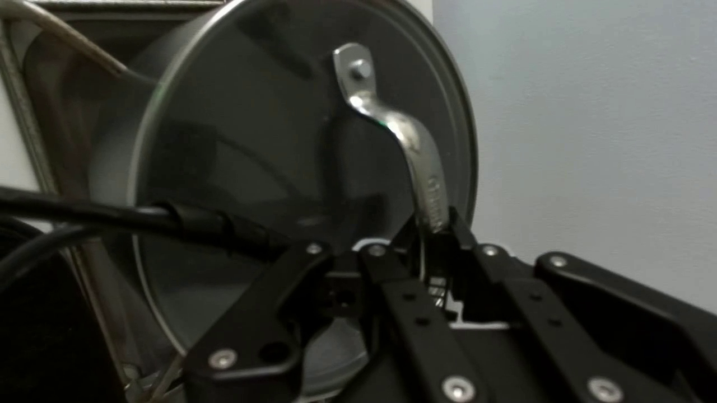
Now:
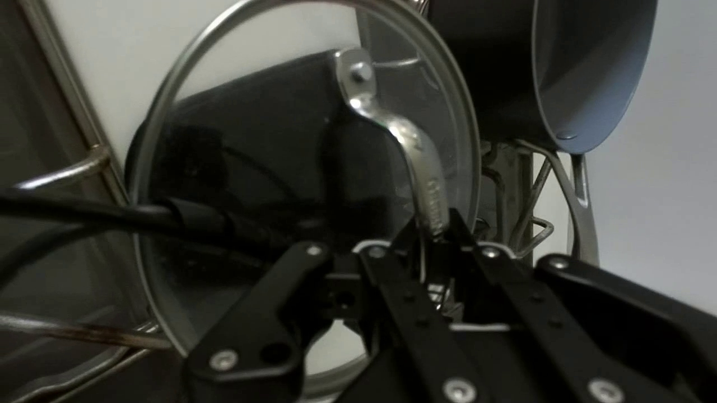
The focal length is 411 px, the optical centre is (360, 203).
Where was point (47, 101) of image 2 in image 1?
out of view
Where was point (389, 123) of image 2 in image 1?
moved
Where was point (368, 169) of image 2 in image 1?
moved
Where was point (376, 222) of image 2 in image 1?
moved
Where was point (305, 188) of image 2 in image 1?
moved
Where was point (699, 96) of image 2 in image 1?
[570, 242]
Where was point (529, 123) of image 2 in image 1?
hidden
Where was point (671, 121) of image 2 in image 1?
hidden
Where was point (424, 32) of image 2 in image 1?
moved
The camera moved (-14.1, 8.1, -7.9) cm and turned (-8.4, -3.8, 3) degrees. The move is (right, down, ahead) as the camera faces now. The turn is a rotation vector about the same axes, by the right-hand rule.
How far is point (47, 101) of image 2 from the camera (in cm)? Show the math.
Same point in image 1: out of view, so can't triangulate
Depth by eye ~ 18.7 cm
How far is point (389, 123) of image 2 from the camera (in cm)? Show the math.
Same point in image 1: it moved, so can't triangulate
Depth by eye ~ 14.2 cm
